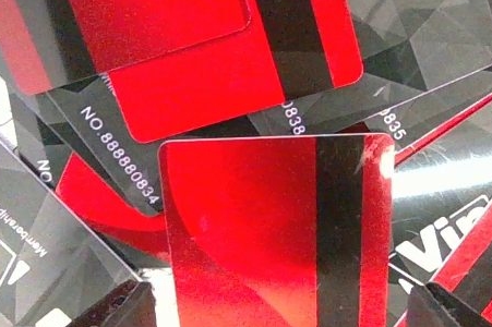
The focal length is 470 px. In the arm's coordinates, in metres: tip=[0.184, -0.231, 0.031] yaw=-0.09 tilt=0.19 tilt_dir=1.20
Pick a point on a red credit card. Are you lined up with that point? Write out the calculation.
Red credit card: at (277, 214)
Going straight down, the gripper lands at: (279, 253)
Error right in the picture ≈ 0.000 m
Error up in the picture ≈ 0.010 m
Picture right, in the arm's axes = (cos(yaw), sin(yaw)) = (cos(-0.09), sin(-0.09)) = (0.996, -0.090)
Picture up, in the arm's axes = (-sin(yaw), cos(yaw)) = (0.090, 0.996)
Move = error right × picture right + error up × picture up = 0.000 × (0.996, -0.090) + 0.010 × (0.090, 0.996) = (0.001, 0.010) m
Target = tip + move = (0.184, -0.231) + (0.001, 0.010) = (0.185, -0.221) m
Distance to move = √(0.001² + 0.010²) = 0.010 m
Lined up (within 0.02 m)? 0.010 < 0.02, so yes
